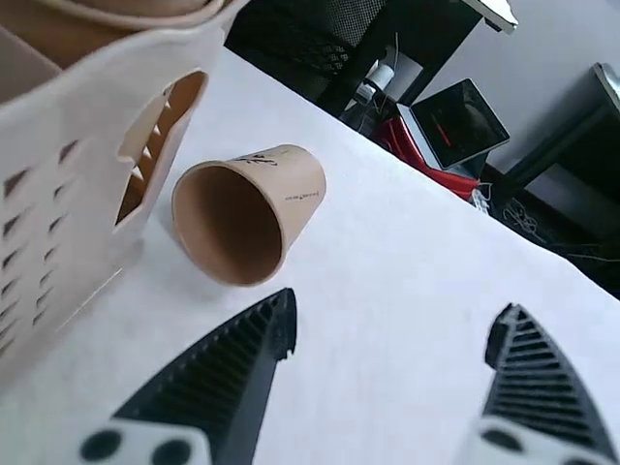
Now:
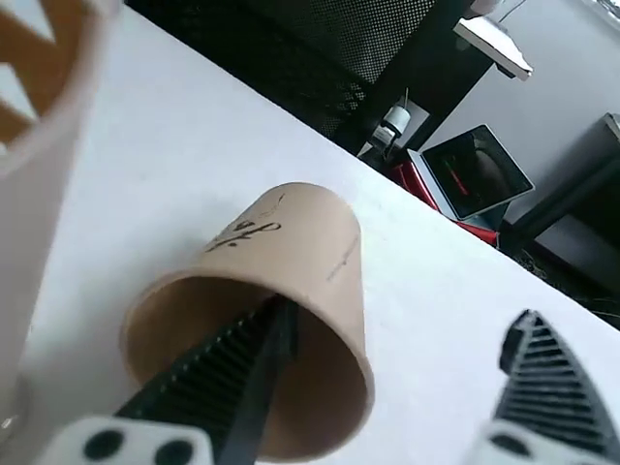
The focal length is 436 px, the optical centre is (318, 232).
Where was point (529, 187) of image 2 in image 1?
[506, 137]
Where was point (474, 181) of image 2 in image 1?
[457, 132]
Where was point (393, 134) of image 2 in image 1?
[374, 90]
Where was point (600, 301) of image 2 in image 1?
[586, 245]
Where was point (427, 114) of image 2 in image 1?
[420, 68]
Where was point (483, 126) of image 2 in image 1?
[468, 80]
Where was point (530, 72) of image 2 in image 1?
[515, 25]
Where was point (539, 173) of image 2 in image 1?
[530, 124]
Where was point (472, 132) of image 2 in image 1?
[457, 86]
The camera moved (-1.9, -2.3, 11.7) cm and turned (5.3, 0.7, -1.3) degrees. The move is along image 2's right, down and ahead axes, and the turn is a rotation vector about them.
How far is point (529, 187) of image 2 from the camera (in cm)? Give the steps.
Match in image 1: (506, 137)
Lens distortion: small
Corrected for the turn = (506, 137) rotated by (-5.3, -0.7, 1.3) degrees = (499, 183)
Shift in x = 499 - 529 = -30 px
Pixels from centre = 499 - 318 = 181 px
Depth = (focal length * move right - pixels from centre * move ahead) / shift = (436 * (-1.9) - 181 * 11.7) / (-30) = (-828.4 - 2117.7) / (-30) = -2946.1 / (-30) = 98.2 cm
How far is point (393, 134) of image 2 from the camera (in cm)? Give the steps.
Match in image 1: (374, 90)
Lens distortion: small
Corrected for the turn = (374, 90) rotated by (-5.3, -0.7, 1.3) degrees = (370, 135)
Shift in x = 370 - 393 = -23 px
Pixels from centre = 370 - 318 = 52 px
Depth = (focal length * move right - pixels from centre * move ahead) / shift = (436 * (-1.9) - 52 * 11.7) / (-23) = (-828.4 - 608.4) / (-23) = -1436.8 / (-23) = 62.5 cm
